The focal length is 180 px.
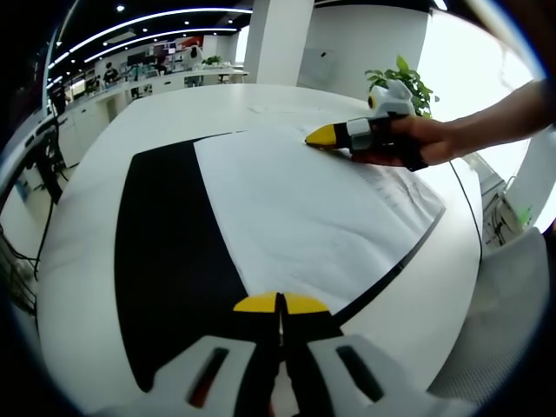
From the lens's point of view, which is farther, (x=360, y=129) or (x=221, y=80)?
(x=221, y=80)

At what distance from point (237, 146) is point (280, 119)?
18.5 centimetres

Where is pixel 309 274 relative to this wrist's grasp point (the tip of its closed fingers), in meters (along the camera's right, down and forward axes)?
(0.019, -0.007, 0.018)

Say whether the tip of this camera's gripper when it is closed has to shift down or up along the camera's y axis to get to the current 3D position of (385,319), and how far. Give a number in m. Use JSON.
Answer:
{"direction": "down", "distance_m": 0.034}

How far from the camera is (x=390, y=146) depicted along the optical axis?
0.225 metres

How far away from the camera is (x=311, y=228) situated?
0.167 metres

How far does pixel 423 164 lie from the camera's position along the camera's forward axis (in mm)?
206

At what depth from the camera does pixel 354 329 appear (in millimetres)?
108

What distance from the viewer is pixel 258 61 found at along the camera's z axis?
6.551 ft

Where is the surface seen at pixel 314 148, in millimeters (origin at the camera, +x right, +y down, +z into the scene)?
(55, -96, 281)

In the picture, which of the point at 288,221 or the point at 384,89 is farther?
the point at 384,89

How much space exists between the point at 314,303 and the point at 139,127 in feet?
1.592

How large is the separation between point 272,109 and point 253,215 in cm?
40.3

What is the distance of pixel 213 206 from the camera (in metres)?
0.172

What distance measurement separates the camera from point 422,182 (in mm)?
272

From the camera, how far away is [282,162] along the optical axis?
240 millimetres

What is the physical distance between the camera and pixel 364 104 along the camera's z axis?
1.045 metres

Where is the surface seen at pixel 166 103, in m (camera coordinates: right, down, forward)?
(-0.390, -0.359, 0.462)

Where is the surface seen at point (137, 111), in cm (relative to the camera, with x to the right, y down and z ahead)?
(-48.0, -32.7, 41.1)

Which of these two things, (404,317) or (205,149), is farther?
(205,149)

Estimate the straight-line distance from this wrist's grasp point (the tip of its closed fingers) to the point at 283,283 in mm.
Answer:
12

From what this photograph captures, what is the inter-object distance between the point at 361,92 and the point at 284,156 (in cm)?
279.6

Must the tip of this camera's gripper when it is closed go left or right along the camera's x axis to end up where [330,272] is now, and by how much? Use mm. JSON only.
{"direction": "right", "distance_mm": 37}

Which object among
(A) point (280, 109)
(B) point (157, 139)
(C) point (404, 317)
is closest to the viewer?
(C) point (404, 317)

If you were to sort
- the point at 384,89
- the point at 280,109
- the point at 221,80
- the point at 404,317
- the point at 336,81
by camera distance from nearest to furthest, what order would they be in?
1. the point at 404,317
2. the point at 384,89
3. the point at 280,109
4. the point at 336,81
5. the point at 221,80

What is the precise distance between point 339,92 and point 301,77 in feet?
3.114

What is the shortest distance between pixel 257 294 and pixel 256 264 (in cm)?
2.4
